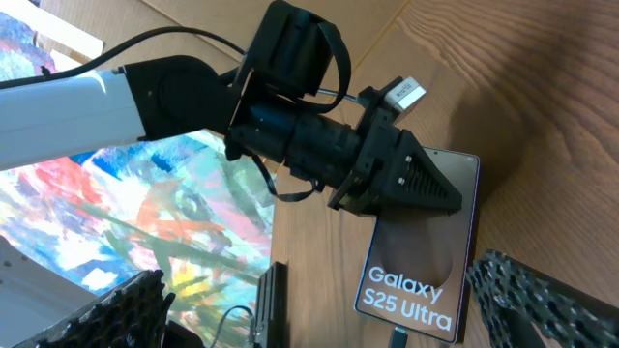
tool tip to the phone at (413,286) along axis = 11 centimetres
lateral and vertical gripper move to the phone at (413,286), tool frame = Right 8 centimetres / down 11 centimetres
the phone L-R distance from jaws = Right 8 centimetres
